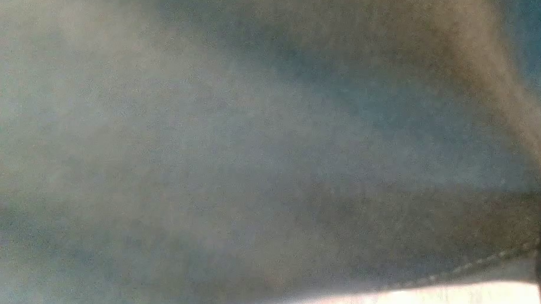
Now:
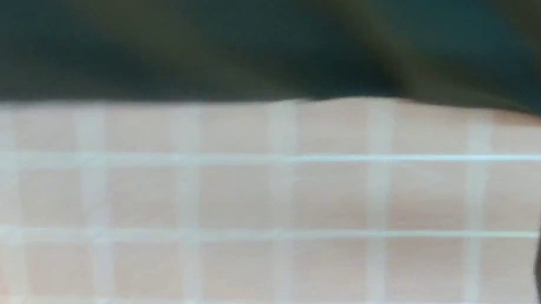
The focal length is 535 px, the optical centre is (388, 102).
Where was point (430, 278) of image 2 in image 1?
out of view
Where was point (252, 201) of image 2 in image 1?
out of view
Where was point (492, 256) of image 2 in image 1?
out of view
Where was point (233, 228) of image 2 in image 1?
out of view
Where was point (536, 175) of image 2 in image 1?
out of view
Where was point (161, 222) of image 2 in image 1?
out of view
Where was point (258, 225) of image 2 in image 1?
out of view
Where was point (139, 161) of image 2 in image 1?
out of view
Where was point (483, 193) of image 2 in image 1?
out of view
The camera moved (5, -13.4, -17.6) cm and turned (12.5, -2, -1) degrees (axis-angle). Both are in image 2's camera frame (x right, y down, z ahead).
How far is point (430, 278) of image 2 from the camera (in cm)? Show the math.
In image 1: out of view, so can't triangulate
Depth by eye ≈ 26.5 cm
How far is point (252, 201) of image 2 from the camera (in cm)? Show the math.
In image 1: out of view, so can't triangulate
Depth by eye ≈ 26.3 cm
